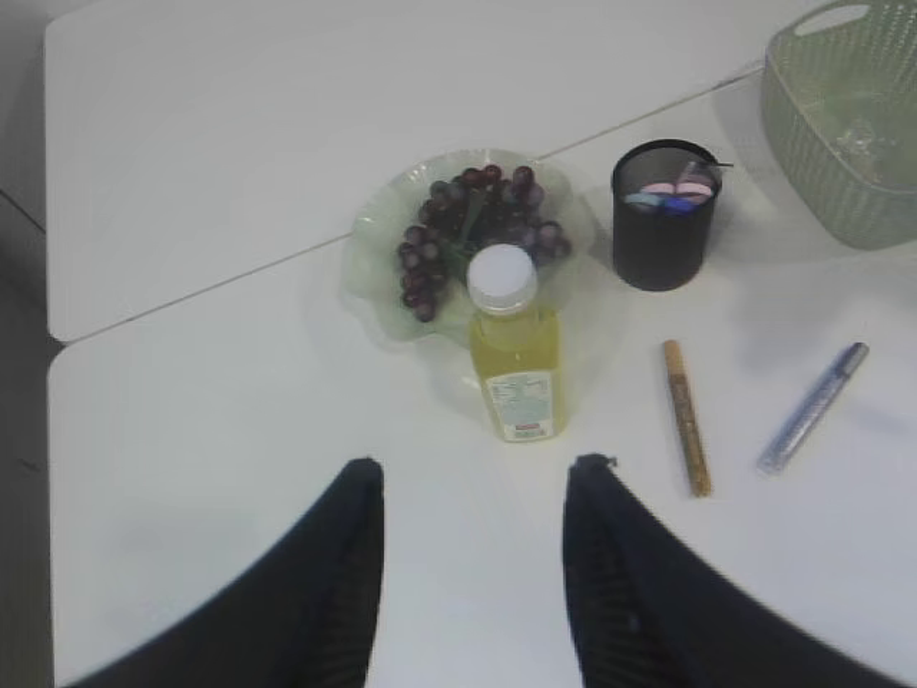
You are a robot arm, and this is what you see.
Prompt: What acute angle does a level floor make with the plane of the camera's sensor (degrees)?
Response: 31

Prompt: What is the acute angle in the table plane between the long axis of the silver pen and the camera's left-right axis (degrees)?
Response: 47

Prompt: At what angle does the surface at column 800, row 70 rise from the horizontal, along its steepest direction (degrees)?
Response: 78

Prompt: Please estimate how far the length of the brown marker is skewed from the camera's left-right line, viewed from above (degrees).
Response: 88

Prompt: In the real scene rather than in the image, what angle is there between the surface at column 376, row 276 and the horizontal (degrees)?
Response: 43

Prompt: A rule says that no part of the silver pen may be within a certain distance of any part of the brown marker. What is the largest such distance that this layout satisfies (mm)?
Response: 38

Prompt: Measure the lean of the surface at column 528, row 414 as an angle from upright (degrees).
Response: 1

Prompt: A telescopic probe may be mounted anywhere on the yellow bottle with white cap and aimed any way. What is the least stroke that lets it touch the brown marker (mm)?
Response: 84

